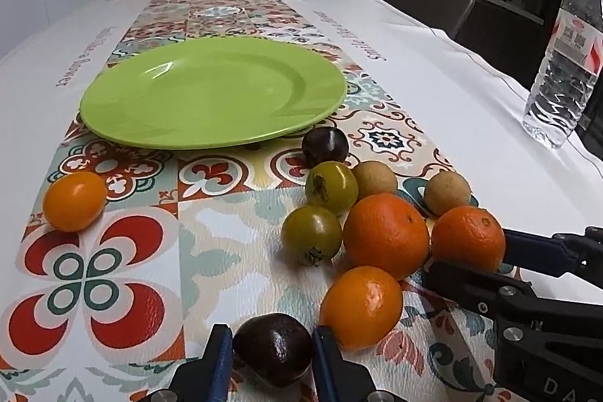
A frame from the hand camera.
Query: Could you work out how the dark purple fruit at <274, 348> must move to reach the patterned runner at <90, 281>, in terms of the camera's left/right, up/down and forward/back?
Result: 3.6in left; 0.7in up; 1.5in forward
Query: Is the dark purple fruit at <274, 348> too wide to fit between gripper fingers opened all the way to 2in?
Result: no
